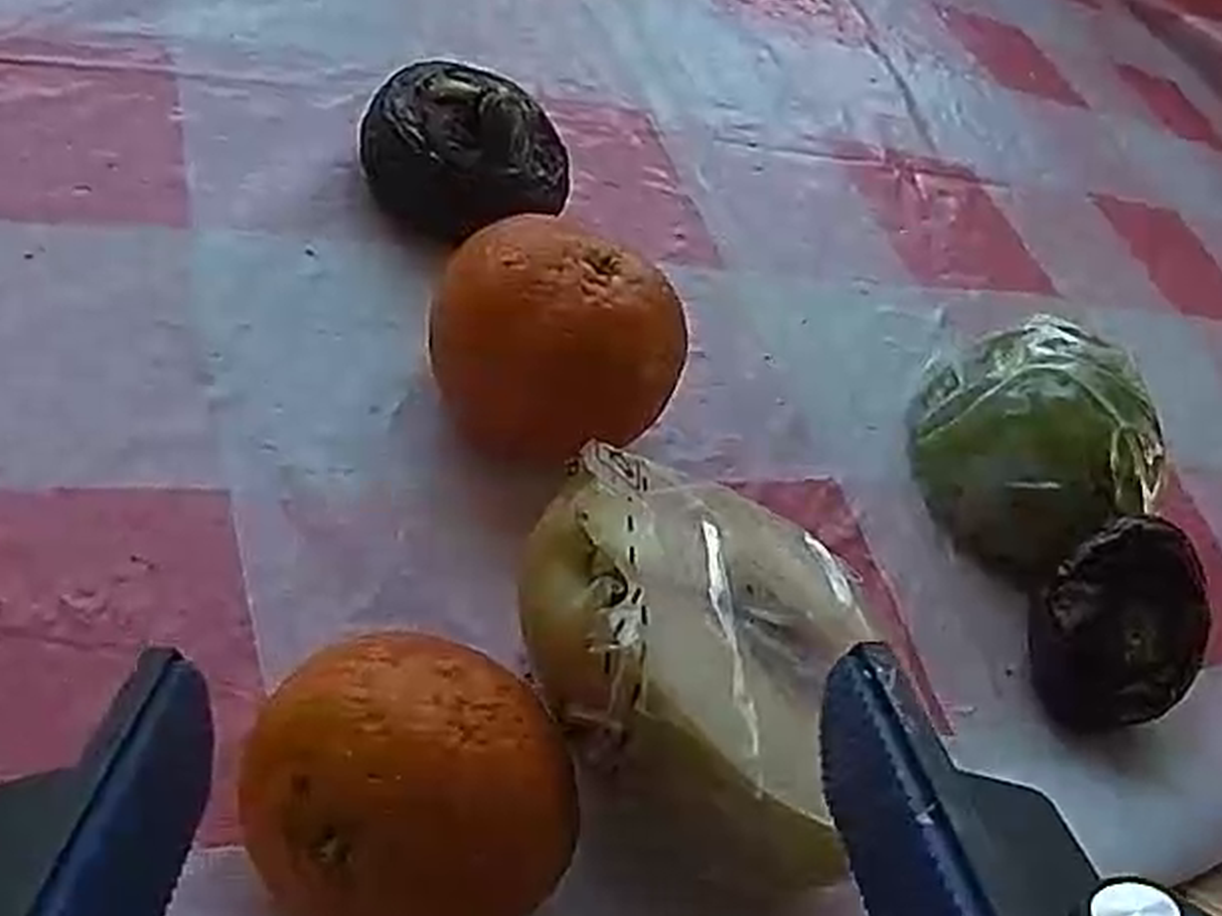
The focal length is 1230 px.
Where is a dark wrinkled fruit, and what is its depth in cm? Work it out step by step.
Pixel: (461, 144)
Edges: (362, 176), (547, 117)
Span in the image = sqrt((547 - 362)**2 + (176 - 117)**2) = 194 px
True span ~ 3.8 cm
Distance from the camera = focal length * true span / span in the image = 1230 * 3.8 / 194 = 24.1 cm
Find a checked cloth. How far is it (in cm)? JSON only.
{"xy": [44, 322], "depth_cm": 18.5}
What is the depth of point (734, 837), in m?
0.128
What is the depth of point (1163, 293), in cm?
34.1
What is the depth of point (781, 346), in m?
0.249
